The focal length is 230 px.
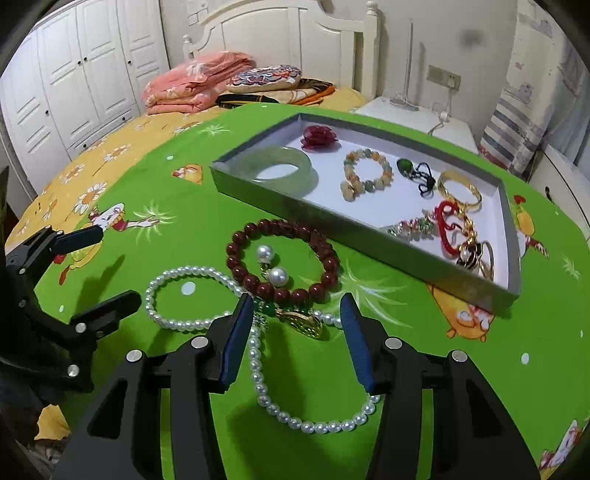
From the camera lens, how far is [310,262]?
6.53 inches

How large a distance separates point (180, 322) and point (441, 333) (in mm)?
178

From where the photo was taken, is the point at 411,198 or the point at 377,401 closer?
the point at 377,401

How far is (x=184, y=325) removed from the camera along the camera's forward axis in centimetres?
13.4

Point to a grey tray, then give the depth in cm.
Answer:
(368,236), 14.8 cm

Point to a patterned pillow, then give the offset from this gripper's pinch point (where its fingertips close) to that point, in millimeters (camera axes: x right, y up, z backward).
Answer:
(263, 76), offset (-151, 782, -680)

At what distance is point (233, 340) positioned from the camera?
3.07 inches

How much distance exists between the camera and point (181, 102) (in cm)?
101.3

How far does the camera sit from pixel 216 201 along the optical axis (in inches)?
8.56

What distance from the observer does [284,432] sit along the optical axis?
94mm

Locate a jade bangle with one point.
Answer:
(280, 166)

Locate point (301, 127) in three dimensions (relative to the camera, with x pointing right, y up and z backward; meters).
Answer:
(0.006, 0.167, -0.295)

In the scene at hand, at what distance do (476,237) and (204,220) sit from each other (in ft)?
0.834

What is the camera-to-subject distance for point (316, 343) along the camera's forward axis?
0.421 ft

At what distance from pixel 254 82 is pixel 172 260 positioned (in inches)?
37.94

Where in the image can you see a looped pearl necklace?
(257,370)

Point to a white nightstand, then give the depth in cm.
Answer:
(416, 114), 78.6 cm

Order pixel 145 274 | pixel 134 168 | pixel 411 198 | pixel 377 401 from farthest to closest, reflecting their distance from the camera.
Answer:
pixel 134 168, pixel 411 198, pixel 145 274, pixel 377 401

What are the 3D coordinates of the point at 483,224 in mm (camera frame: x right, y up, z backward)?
(192, 20, -175)

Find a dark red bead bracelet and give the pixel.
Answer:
(284,291)

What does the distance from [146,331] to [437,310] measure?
0.212 m

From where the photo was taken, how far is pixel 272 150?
0.240 metres

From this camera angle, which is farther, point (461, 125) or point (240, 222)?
point (461, 125)
